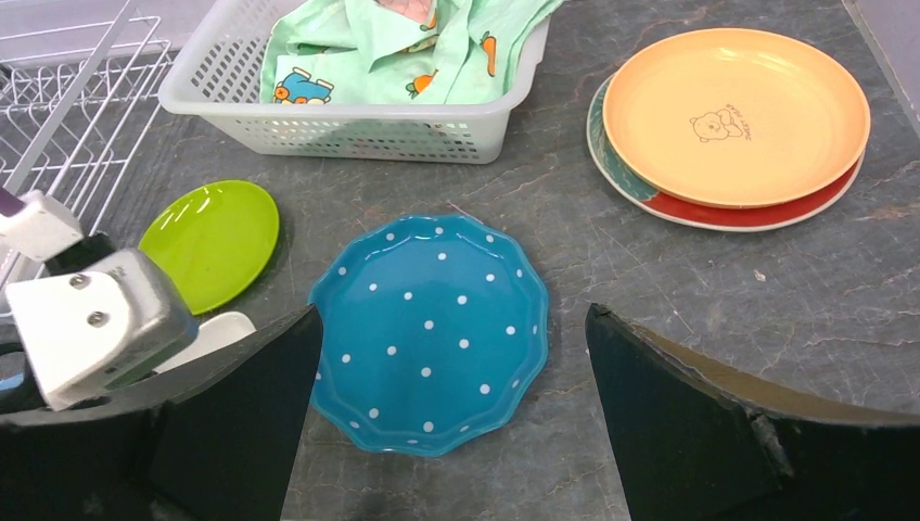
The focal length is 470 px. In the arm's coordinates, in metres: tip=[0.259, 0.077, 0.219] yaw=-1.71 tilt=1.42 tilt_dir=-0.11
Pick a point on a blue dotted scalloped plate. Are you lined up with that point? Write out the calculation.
Blue dotted scalloped plate: pixel (430, 299)
Spot straight below the gripper: (510, 436)
Gap right in the picture ≈ -0.059 m
Gap up in the picture ≈ 0.107 m
Picture right, in the arm's axes = (cos(yaw), sin(yaw)) = (cos(-1.71), sin(-1.71)) = (-0.139, -0.990)
Picture up, in the arm's axes = (-sin(yaw), cos(yaw)) = (0.990, -0.139)
Move = gap right · picture right + gap up · picture up = -0.059 · (-0.139, -0.990) + 0.107 · (0.990, -0.139) = (0.114, 0.044) m
Goal = tip + move = (0.259, 0.077) + (0.114, 0.044) = (0.373, 0.121) m
Length of the move = √(0.114² + 0.044²) = 0.122 m
Lined up (within 0.02 m)? 0.122 ≥ 0.02, so no
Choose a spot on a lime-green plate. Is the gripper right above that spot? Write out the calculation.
Lime-green plate: pixel (208, 239)
Spot straight below the gripper: (510, 436)
Gap right in the picture ≈ -0.287 m
Gap up in the picture ≈ 0.191 m
Picture right, in the arm's axes = (cos(yaw), sin(yaw)) = (cos(-1.71), sin(-1.71)) = (-0.139, -0.990)
Picture up, in the arm's axes = (-sin(yaw), cos(yaw)) = (0.990, -0.139)
Move = gap right · picture right + gap up · picture up = -0.287 · (-0.139, -0.990) + 0.191 · (0.990, -0.139) = (0.229, 0.258) m
Goal = tip + move = (0.259, 0.077) + (0.229, 0.258) = (0.488, 0.335) m
Length of the move = √(0.229² + 0.258²) = 0.345 m
Lined up (within 0.02 m)? 0.345 ≥ 0.02, so no
